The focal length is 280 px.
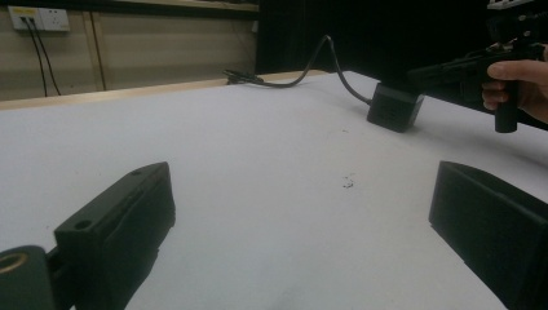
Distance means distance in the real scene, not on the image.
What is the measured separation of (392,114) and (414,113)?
0.029 metres

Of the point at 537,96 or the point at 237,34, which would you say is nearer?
the point at 537,96

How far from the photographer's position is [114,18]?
125.0cm

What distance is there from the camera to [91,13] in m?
1.178

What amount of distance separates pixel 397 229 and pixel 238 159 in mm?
157

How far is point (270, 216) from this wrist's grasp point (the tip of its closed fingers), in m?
0.113

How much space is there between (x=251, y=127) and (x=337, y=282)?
0.735 feet

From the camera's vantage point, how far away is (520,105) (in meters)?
0.351

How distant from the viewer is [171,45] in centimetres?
146.8

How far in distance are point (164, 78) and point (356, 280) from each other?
157.0 cm

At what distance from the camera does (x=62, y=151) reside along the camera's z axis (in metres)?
0.255

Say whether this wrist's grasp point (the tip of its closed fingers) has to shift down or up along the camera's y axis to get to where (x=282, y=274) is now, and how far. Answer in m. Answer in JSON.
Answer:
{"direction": "down", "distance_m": 0.068}

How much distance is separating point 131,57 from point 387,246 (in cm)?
149.6

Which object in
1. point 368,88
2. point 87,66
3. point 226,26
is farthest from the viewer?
point 226,26

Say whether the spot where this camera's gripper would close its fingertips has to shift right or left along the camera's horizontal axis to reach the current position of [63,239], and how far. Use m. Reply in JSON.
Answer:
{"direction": "left", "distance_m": 0.053}

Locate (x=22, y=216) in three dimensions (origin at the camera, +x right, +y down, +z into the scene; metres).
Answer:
(-0.167, 0.041, 0.185)

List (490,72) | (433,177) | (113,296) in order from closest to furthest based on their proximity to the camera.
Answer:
(113,296) → (433,177) → (490,72)

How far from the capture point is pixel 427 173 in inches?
12.00

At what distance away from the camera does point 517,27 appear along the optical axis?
1.081 feet

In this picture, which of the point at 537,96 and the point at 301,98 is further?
the point at 301,98

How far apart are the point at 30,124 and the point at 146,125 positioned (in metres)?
0.113

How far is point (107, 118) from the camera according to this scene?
32.7 cm

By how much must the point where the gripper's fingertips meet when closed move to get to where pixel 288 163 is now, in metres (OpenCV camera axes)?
(0.006, 0.003, 0.175)

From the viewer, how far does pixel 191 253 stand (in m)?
0.177

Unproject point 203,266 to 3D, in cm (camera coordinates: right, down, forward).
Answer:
(-4.2, 6.9, 17.0)

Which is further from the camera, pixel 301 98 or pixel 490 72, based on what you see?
pixel 301 98

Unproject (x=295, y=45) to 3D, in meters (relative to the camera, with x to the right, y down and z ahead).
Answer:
(0.107, -0.517, 1.327)
